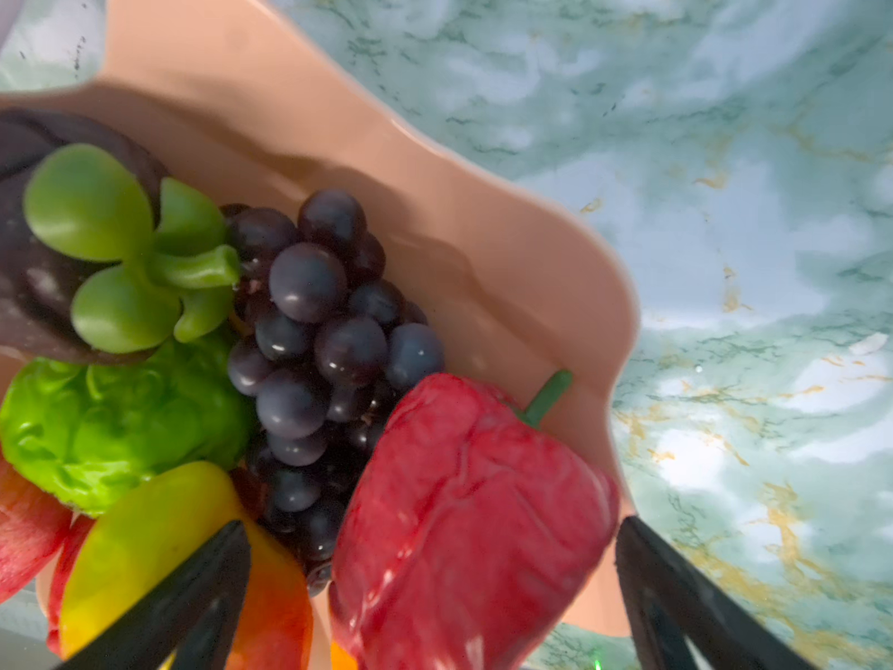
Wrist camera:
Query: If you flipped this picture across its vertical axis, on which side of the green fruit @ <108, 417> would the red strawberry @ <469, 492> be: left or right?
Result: left
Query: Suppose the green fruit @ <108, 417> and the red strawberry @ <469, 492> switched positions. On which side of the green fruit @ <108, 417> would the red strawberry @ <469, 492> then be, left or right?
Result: left
